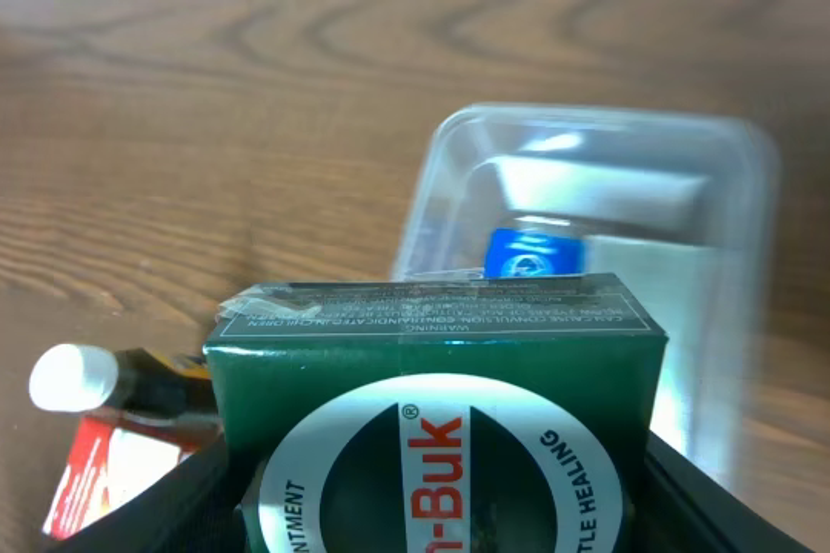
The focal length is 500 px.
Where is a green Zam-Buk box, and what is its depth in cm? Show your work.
Position in the image: (441, 400)
Edges: (222, 413), (650, 413)
Span in the image = 650 - 222 = 428 px
Physical span ~ 5.9 cm
Depth = focal length * physical span / span in the image = 500 * 5.9 / 428 = 6.9 cm
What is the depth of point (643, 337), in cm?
6.5
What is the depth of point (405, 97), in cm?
35.8
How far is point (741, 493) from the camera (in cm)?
23.4
